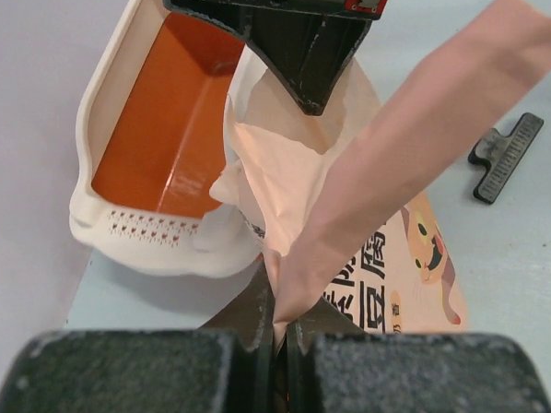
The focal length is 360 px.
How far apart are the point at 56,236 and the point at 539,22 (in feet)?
2.033

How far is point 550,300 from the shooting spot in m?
0.295

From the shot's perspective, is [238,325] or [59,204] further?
[59,204]

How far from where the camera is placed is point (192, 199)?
516 mm

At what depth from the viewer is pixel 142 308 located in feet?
1.607

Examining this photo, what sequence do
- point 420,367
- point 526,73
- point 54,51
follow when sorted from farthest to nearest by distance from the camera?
point 54,51 > point 526,73 > point 420,367

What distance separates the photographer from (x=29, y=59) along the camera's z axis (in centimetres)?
51.1

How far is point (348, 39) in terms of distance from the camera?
0.631 feet

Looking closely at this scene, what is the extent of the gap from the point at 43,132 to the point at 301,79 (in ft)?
1.558

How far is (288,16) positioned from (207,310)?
13.92 inches

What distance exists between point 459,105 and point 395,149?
16 mm

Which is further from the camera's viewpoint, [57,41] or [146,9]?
[57,41]

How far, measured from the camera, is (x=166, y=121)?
54.5cm

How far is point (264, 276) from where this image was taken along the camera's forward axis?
114mm

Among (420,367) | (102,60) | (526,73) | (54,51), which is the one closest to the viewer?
(420,367)

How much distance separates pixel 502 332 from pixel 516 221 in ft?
0.337

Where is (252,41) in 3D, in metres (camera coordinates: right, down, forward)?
(-0.011, -0.084, 0.184)

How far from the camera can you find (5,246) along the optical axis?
495 millimetres

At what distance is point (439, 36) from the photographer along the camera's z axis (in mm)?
439

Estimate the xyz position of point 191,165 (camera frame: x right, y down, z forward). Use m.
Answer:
(-0.124, -0.061, 0.542)

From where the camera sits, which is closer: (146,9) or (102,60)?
(102,60)

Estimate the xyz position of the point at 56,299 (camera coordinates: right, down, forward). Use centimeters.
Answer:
(-33.2, 14.1, 55.3)

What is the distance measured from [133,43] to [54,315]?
0.415 meters
